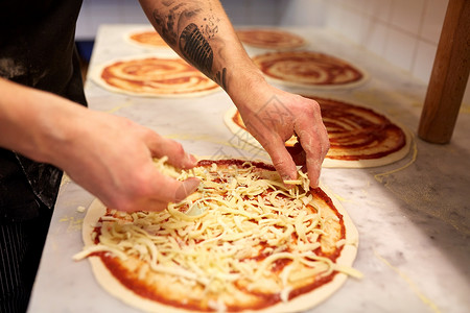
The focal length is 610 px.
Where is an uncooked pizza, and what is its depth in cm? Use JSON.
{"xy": [348, 135], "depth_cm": 96.6}
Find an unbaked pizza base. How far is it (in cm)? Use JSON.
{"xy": [326, 162], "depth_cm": 87.4}
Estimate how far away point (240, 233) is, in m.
0.701
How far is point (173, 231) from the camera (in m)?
0.698
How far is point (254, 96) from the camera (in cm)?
79.2
